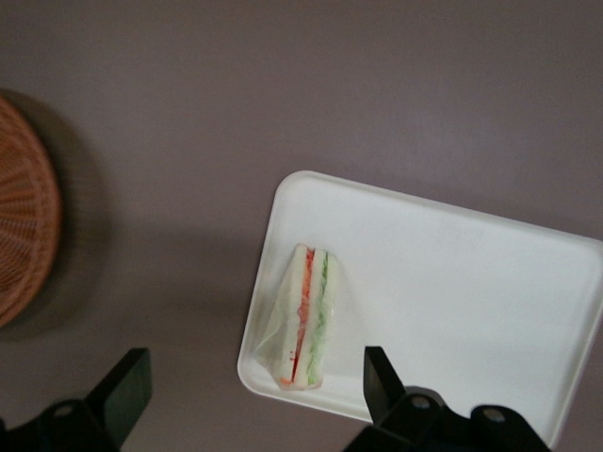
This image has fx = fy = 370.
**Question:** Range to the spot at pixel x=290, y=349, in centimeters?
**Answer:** Estimated at 41.1 cm.

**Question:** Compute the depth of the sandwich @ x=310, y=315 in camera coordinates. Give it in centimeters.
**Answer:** About 41.4 cm.

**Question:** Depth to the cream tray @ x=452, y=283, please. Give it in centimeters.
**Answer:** It's 41.5 cm away.

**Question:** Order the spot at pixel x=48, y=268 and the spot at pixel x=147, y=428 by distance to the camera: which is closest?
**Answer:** The spot at pixel x=48, y=268, it seems.

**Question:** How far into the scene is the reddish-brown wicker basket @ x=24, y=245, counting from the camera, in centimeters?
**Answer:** Estimated at 41.1 cm.

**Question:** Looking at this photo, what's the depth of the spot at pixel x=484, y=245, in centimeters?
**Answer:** Close to 40.9 cm.

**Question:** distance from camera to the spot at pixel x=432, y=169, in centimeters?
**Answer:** Somewhere near 40.4 cm.

